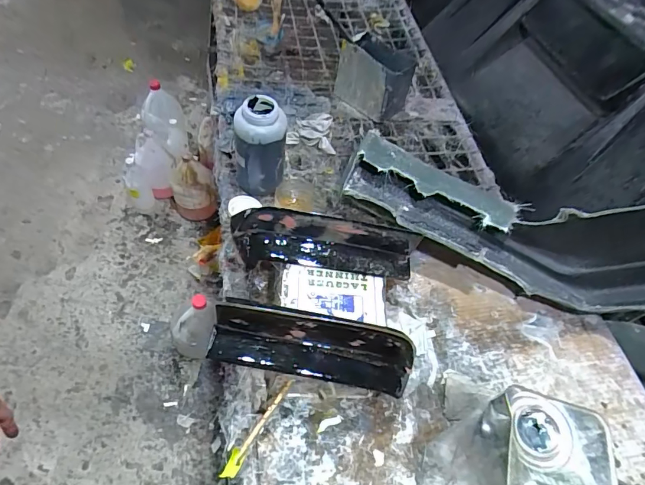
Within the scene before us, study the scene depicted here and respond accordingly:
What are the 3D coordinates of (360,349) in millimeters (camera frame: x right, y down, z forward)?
(49, 137, 546)

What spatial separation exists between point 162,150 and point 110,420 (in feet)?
2.988

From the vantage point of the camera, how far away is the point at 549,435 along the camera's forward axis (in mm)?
413

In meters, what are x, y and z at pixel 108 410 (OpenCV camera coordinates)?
(-0.618, 0.485, 1.222)

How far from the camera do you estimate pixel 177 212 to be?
65.05 inches

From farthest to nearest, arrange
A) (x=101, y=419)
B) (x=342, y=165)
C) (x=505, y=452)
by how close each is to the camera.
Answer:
(x=101, y=419)
(x=342, y=165)
(x=505, y=452)

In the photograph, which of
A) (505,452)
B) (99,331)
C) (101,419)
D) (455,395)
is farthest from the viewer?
(99,331)

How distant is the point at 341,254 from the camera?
2.080 feet

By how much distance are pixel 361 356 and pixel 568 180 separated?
1240mm

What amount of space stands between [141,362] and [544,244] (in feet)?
3.832

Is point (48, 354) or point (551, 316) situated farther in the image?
point (48, 354)

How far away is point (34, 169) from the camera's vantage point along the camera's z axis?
1.679 metres

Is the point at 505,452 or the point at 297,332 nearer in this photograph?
the point at 505,452

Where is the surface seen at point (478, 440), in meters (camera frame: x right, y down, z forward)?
(0.163, 0.207, 0.444)

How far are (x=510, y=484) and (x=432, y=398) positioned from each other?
0.902 feet

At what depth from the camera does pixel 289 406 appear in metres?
0.610

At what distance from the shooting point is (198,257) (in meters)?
1.363

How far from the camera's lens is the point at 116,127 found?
1.892m

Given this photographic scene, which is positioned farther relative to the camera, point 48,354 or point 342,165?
point 48,354

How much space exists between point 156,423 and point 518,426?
109.6 cm

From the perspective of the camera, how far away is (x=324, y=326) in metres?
0.522

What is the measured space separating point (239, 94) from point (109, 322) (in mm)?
887

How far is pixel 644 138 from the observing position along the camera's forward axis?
1283 mm
